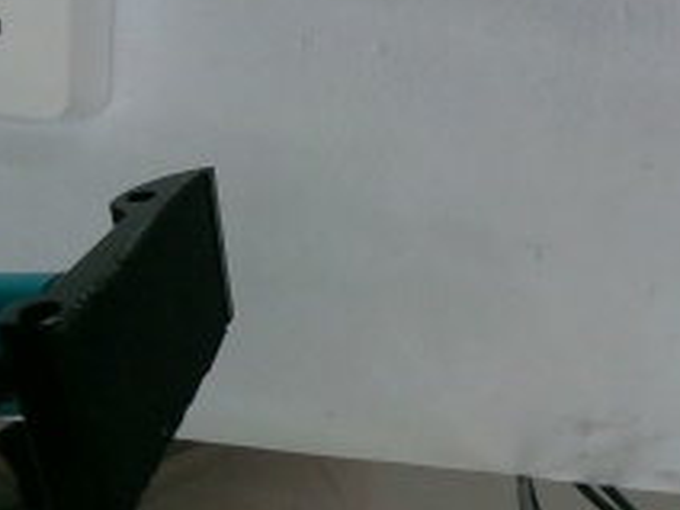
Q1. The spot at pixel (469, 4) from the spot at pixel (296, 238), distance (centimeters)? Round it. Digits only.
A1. 11

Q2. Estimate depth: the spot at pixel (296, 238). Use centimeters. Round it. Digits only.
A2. 28

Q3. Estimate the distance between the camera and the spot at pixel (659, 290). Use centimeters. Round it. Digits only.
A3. 26

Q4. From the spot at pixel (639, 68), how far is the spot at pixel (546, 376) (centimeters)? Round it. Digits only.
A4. 13

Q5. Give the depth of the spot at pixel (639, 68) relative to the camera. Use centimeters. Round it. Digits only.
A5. 24

